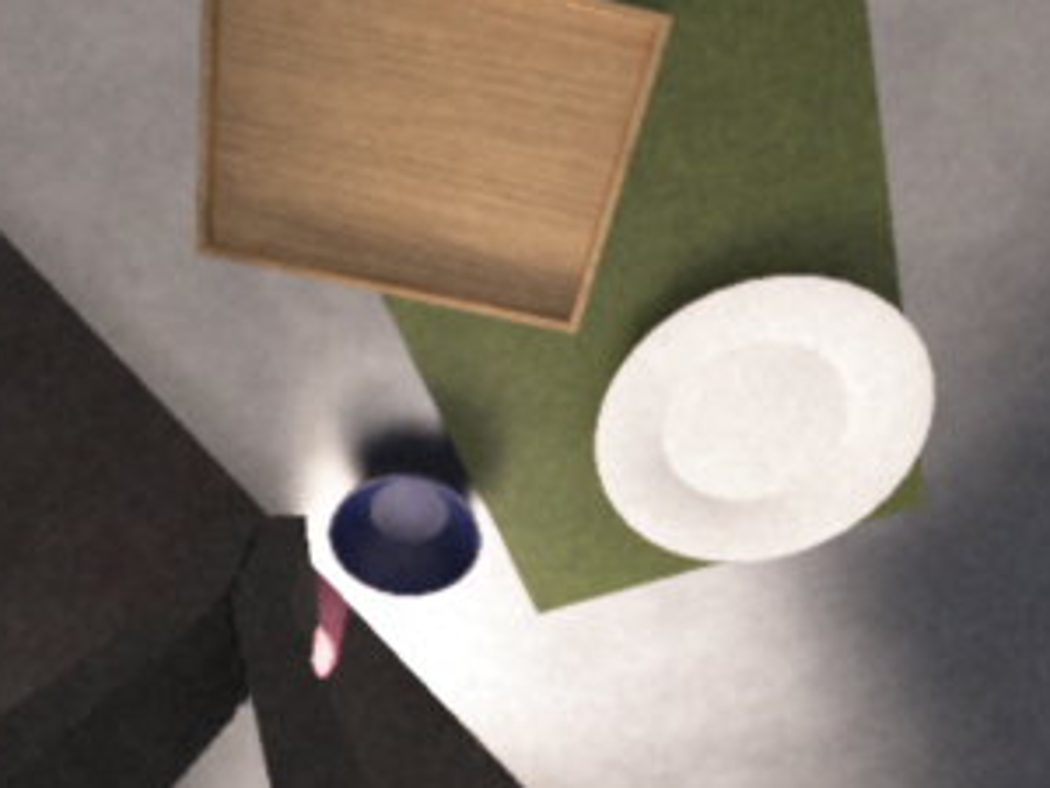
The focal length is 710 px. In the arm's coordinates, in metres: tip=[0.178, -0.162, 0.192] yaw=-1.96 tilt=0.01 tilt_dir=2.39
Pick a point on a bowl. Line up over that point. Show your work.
Bowl: at (404, 537)
Spot straight below the gripper: (418, 188)
Gap right in the picture ~ -0.015 m
Gap up in the picture ~ -0.233 m
Picture right, in the arm's axes = (cos(yaw), sin(yaw)) = (cos(-1.96), sin(-1.96)) = (-0.379, -0.925)
Picture up, in the arm's axes = (-sin(yaw), cos(yaw)) = (0.925, -0.379)
Move = gap right * picture right + gap up * picture up = -0.015 * (-0.379, -0.925) + (-0.233) * (0.925, -0.379) = (-0.210, 0.102) m
Goal = tip + move = (0.178, -0.162) + (-0.210, 0.102) = (-0.032, -0.060) m
Distance to move = sqrt((-0.210)**2 + 0.102**2) = 0.233 m
Already lined up (within 0.02 m)? 0.233 >= 0.02, so no
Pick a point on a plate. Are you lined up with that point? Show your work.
Plate: at (764, 418)
Spot straight below the gripper: (418, 188)
Gap right in the picture ~ 0.211 m
Gap up in the picture ~ -0.133 m
Picture right, in the arm's axes = (cos(yaw), sin(yaw)) = (cos(-1.96), sin(-1.96)) = (-0.379, -0.925)
Picture up, in the arm's axes = (-sin(yaw), cos(yaw)) = (0.925, -0.379)
Move = gap right * picture right + gap up * picture up = 0.211 * (-0.379, -0.925) + (-0.133) * (0.925, -0.379) = (-0.203, -0.145) m
Goal = tip + move = (0.178, -0.162) + (-0.203, -0.145) = (-0.025, -0.307) m
Distance to move = sqrt((-0.203)**2 + (-0.145)**2) = 0.249 m
Lined up (within 0.02 m)? 0.249 >= 0.02, so no
